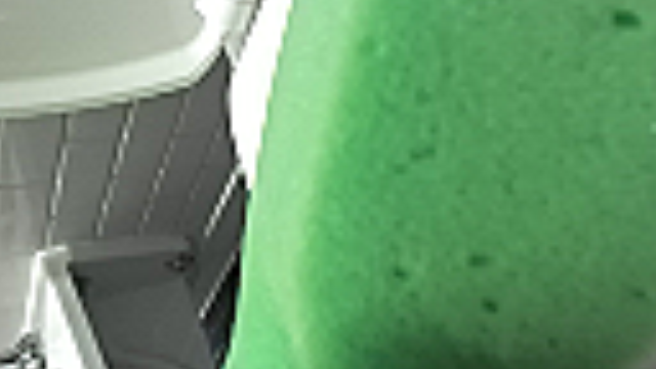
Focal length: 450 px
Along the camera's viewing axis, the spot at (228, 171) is 83.0 cm out.
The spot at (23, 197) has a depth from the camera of 60.1 cm.
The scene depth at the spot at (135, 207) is 75.2 cm.
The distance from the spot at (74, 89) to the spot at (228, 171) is 61.0 cm.
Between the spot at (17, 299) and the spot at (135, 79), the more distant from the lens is the spot at (17, 299).
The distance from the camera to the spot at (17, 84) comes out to 21.4 cm.
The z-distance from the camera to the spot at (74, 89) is 22.3 cm.
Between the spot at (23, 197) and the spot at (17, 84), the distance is 48.1 cm.
